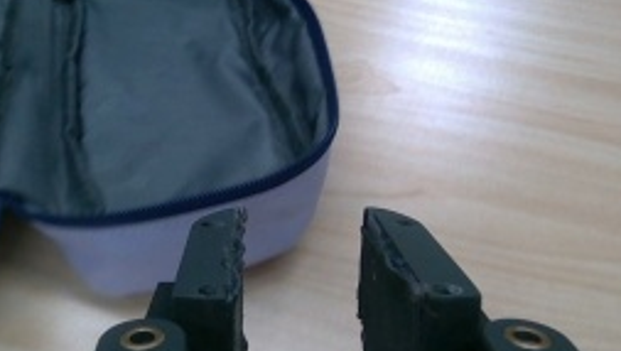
> How far away does pixel 170,101 sit from the point where this was shot? I need it in inches.
9.8
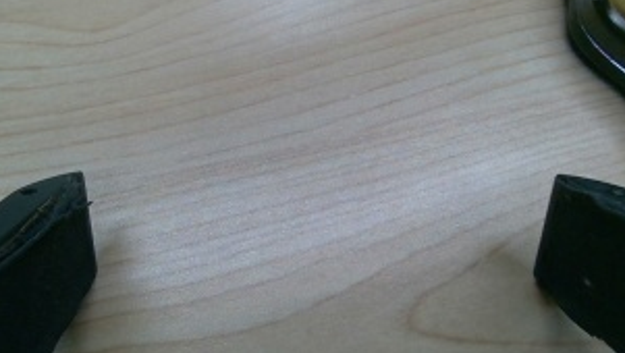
> How far away does pixel 133,231 sit from the point where this was shot? I need it in inches.
3.8
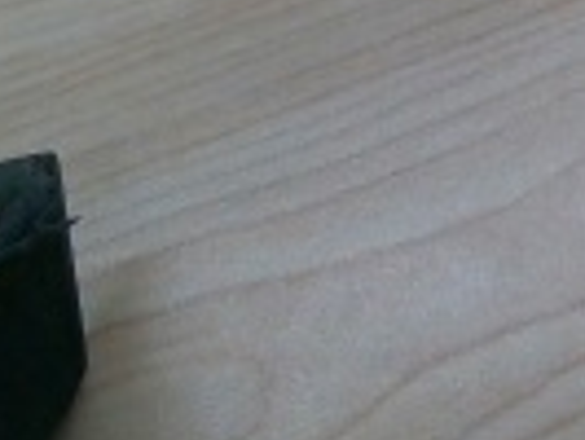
> How far away does pixel 98,288 sit from the point where this was shot? I need it in inches.
4.2
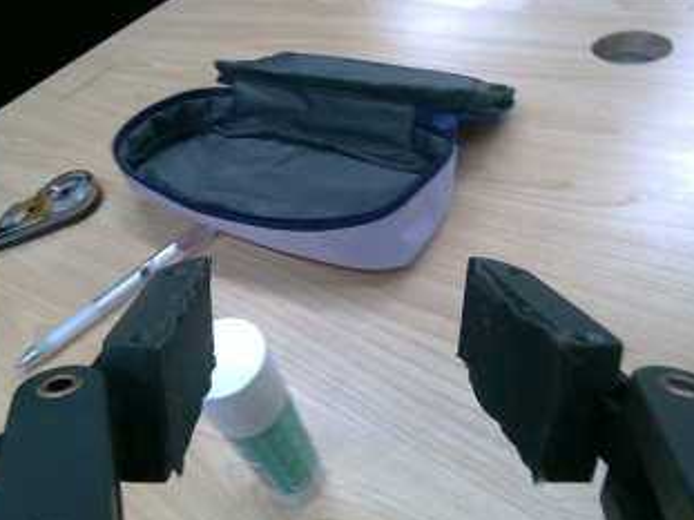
> How far away does pixel 253,456 sit from the point where this was shot? I need it in inches.
6.0
